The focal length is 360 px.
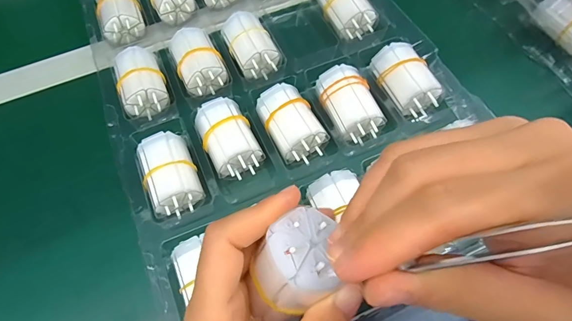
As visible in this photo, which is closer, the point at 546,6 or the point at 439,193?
the point at 439,193

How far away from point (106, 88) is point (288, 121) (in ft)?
0.559

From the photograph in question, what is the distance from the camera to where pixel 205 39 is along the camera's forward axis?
319 millimetres

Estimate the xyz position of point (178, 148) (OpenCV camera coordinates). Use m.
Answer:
(-0.083, -0.009, 0.270)

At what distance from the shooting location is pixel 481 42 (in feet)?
1.254

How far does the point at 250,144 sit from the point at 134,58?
136 millimetres

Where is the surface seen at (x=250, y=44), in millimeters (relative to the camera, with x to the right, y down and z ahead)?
(-32, -102, 310)

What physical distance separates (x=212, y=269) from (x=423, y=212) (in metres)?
0.087

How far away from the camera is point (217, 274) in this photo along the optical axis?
0.488ft

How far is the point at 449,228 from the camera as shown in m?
0.107

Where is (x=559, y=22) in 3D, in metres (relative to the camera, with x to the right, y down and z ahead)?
(0.245, -0.125, 0.340)

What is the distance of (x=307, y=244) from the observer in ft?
0.515

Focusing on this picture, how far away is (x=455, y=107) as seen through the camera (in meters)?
0.309

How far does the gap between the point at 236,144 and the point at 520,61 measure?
288mm

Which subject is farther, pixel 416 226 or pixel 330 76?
pixel 330 76

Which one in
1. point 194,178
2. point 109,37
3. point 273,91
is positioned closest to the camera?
point 194,178

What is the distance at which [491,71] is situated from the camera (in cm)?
38.3

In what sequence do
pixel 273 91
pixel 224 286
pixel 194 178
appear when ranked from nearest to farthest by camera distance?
1. pixel 224 286
2. pixel 194 178
3. pixel 273 91

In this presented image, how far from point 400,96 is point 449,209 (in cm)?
20.9

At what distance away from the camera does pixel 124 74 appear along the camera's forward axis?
295mm

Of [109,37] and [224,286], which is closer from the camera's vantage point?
[224,286]

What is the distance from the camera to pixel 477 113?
0.302 metres

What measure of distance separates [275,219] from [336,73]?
172mm
